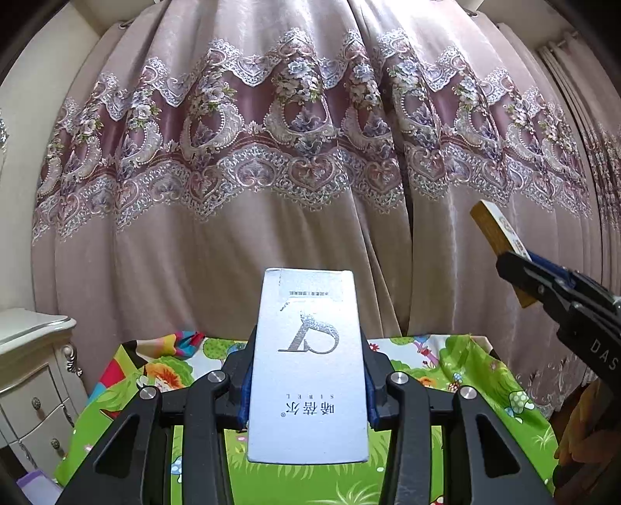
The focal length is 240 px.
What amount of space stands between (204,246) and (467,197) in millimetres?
801

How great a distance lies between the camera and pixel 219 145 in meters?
0.559

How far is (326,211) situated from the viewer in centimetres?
61.5

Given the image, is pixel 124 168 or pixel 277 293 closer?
pixel 277 293

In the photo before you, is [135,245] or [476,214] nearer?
[476,214]

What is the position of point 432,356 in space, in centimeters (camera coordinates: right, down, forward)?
(36.7, 25.8, 59.5)

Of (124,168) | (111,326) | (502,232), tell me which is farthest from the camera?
(111,326)

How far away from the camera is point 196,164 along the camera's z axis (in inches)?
22.61

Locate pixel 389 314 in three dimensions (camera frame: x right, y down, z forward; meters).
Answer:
(0.257, 0.141, 0.700)

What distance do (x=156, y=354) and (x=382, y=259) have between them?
2.201ft

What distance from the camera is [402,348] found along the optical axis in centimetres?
66.6

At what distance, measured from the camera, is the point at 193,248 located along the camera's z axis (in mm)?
639

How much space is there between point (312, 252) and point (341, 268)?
93 mm

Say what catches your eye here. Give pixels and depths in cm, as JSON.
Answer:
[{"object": "cartoon mat", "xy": [484, 373], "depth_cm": 38.4}, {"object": "curtain", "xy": [310, 155], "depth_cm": 57.9}, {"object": "white box", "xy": [308, 365], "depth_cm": 8.3}]

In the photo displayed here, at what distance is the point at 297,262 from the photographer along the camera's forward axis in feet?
2.163

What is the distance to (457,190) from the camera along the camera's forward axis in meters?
0.609

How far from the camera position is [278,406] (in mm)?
73

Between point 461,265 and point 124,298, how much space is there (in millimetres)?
1019
